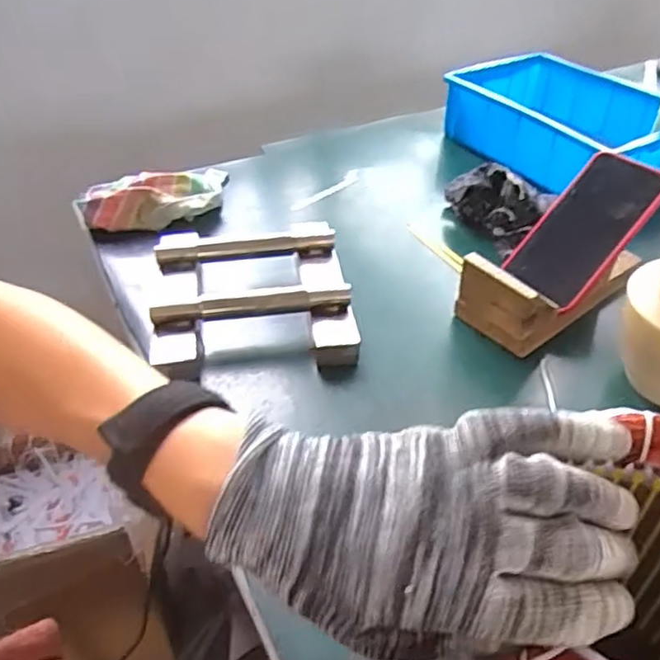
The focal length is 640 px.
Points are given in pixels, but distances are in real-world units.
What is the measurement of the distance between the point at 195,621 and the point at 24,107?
1.218 m

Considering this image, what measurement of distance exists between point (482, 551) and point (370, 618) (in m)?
0.046

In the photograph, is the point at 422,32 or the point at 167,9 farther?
the point at 422,32

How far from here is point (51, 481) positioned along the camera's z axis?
3.478 feet

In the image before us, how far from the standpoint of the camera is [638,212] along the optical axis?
0.579 m

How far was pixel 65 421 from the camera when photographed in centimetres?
29.1

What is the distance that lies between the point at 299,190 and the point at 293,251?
17.7 centimetres

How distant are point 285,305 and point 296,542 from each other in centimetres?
34.7

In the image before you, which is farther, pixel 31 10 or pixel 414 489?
pixel 31 10

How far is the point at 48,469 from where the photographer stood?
1.076 metres

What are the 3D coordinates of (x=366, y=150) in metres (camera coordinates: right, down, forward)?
(0.050, -0.243, 0.859)

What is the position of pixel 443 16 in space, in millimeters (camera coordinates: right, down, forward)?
(258, -714, 1439)

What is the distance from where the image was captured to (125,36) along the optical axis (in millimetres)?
1343

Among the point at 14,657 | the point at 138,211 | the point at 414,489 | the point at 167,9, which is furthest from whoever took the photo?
the point at 167,9

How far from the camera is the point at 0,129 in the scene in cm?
149.3

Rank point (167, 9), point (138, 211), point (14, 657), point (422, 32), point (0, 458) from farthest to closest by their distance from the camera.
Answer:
point (422, 32) > point (167, 9) > point (0, 458) > point (138, 211) > point (14, 657)

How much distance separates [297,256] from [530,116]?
35.3 centimetres

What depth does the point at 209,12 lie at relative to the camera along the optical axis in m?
1.349

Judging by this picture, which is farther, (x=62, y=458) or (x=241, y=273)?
(x=62, y=458)

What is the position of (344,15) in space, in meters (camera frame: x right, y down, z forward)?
(0.032, -0.692, 1.393)

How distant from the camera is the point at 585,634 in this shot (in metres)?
0.209

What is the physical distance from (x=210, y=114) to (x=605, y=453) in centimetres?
121.0

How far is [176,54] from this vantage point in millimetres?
1421
